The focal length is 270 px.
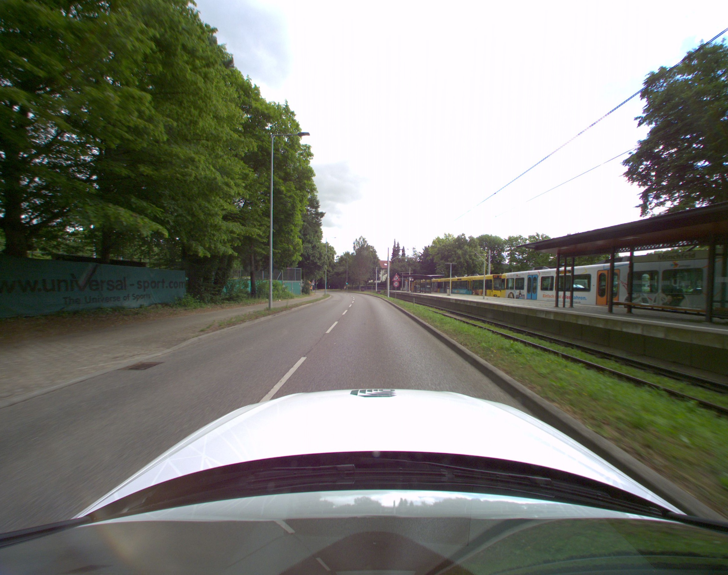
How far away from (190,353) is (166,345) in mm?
1132

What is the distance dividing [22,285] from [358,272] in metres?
61.7

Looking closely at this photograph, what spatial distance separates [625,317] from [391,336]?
8.22 metres

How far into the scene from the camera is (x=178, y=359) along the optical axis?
233 inches

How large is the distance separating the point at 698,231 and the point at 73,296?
20820 millimetres

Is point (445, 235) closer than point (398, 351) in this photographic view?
No

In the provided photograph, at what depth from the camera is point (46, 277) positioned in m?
9.06

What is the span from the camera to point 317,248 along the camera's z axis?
42548 millimetres

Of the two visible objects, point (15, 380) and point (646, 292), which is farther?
point (646, 292)

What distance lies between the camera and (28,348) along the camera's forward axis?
6118mm

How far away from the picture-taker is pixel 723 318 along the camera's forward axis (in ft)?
29.8

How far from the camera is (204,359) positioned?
19.3 ft

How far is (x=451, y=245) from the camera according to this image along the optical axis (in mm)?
66128

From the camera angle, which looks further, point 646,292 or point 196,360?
point 646,292

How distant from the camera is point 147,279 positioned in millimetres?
13169

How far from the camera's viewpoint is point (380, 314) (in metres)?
14.9

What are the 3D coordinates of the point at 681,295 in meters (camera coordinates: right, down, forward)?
(13.90, 0.42, 12.11)

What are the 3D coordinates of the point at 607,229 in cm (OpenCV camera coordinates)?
(846, -199, 966)

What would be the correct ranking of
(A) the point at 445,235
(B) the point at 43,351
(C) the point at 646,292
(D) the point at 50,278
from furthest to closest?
1. (A) the point at 445,235
2. (C) the point at 646,292
3. (D) the point at 50,278
4. (B) the point at 43,351

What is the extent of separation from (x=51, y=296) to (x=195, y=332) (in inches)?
217

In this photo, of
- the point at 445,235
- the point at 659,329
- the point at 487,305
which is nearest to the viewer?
the point at 659,329

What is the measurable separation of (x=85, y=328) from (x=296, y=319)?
7071 mm

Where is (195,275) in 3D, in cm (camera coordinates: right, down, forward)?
(-1324, -80, 2076)
